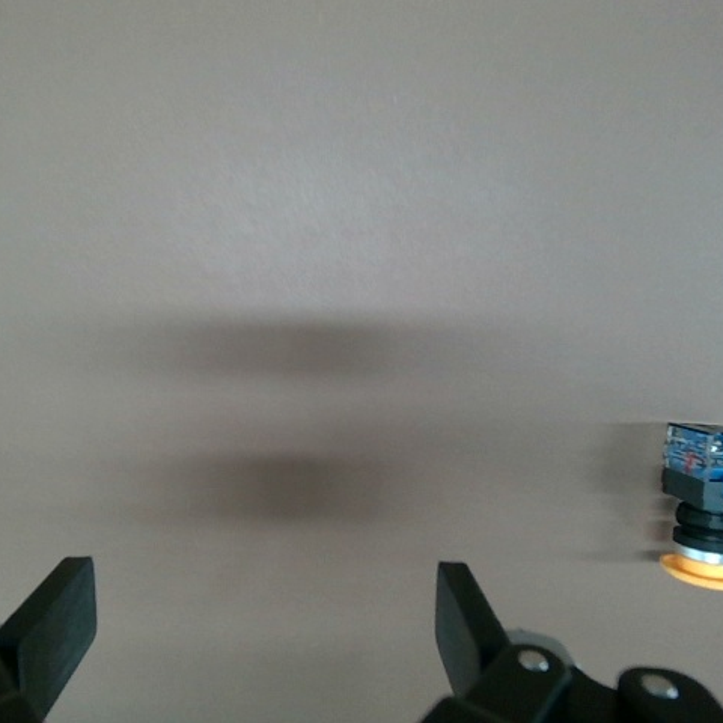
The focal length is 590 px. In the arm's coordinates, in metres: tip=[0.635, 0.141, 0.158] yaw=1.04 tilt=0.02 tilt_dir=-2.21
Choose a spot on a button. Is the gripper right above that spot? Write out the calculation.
Button: pixel (714, 512)
Spot straight below the gripper: (293, 441)
Error right in the image ≈ 0.212 m
Error up in the image ≈ -0.031 m
Image right, in the arm's axes = (cos(yaw), sin(yaw)) = (cos(1.04), sin(1.04)) = (0.506, 0.862)
Image up, in the arm's axes = (-sin(yaw), cos(yaw)) = (-0.862, 0.506)
Move = error right × image right + error up × image up = 0.212 × (0.506, 0.862) + (-0.031) × (-0.862, 0.506) = (0.134, 0.167) m
Target = tip + move = (0.635, 0.141) + (0.134, 0.167) = (0.769, 0.308) m
Distance to move = √(0.134² + 0.167²) = 0.214 m
Lined up (within 0.02 m)? 0.214 ≥ 0.02, so no
